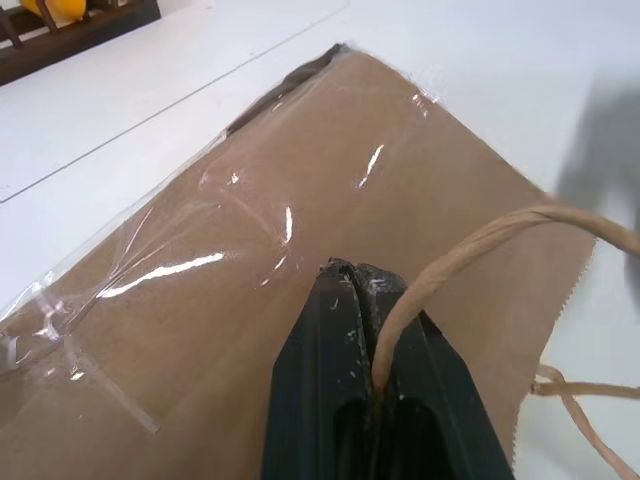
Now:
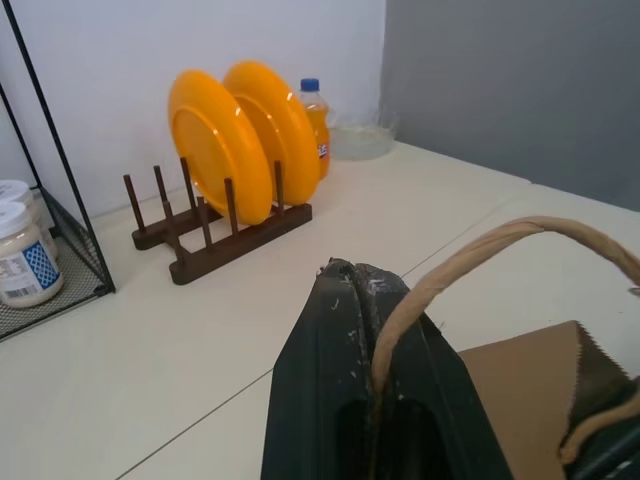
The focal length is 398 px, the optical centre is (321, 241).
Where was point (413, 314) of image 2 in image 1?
on the gripper
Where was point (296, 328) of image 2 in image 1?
on the gripper
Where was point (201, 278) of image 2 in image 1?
[15, 81]
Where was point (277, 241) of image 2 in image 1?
[116, 40]
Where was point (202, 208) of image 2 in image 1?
out of view
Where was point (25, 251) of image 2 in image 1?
out of view
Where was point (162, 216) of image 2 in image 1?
out of view
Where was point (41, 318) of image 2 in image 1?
out of view
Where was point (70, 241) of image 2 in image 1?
out of view
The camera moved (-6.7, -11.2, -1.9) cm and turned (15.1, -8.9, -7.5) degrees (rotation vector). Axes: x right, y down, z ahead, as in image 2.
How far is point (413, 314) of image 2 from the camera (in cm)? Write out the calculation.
Same point in image 1: it moves with the camera, so can't triangulate
Estimated depth ~ 6.5 cm
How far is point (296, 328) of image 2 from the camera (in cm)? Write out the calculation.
Same point in image 1: it moves with the camera, so can't triangulate
Estimated depth ~ 6.9 cm
